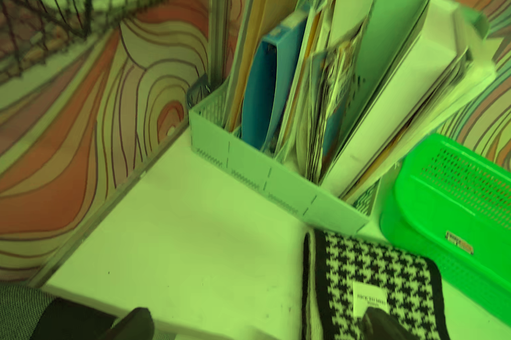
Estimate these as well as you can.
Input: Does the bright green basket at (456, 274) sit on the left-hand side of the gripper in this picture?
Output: No
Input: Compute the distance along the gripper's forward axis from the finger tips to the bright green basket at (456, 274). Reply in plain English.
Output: To be level with the bright green basket at (456, 274), the gripper must still advance 8.0 inches.
